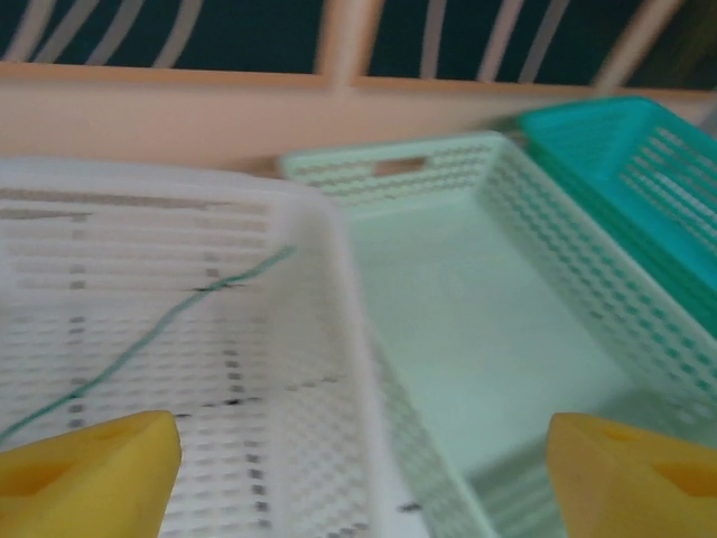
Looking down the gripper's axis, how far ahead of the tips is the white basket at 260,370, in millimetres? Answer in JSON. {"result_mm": 187}
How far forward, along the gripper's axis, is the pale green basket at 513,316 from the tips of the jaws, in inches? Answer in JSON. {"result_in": 11.1}
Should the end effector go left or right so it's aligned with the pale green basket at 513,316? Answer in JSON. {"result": "right"}
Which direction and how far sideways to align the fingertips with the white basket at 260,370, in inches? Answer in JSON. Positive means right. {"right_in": -2.8}
